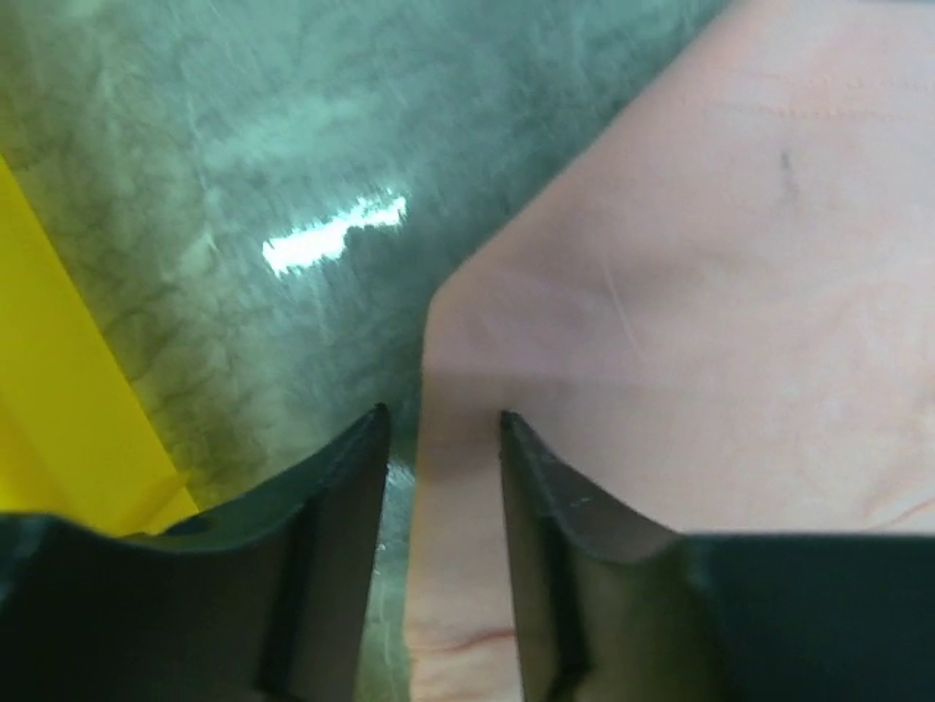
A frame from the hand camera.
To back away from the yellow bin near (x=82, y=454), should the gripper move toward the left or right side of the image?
right
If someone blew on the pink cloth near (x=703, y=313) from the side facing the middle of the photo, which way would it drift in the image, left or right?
right
